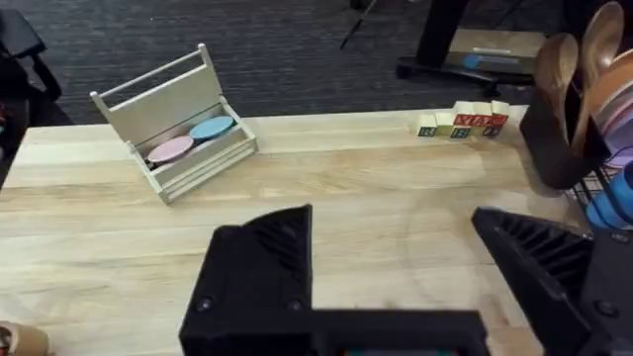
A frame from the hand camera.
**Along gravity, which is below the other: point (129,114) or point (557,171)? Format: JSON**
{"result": "point (557,171)"}

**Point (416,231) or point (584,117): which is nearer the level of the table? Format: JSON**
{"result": "point (416,231)"}

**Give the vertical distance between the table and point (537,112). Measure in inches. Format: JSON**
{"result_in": 3.7}

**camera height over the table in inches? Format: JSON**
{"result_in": 21.2}

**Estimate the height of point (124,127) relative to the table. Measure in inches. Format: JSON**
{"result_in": 3.3}

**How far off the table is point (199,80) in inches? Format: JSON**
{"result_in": 4.1}

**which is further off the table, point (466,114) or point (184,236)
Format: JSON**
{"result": "point (466,114)"}

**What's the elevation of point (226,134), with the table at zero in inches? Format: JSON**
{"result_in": 1.6}

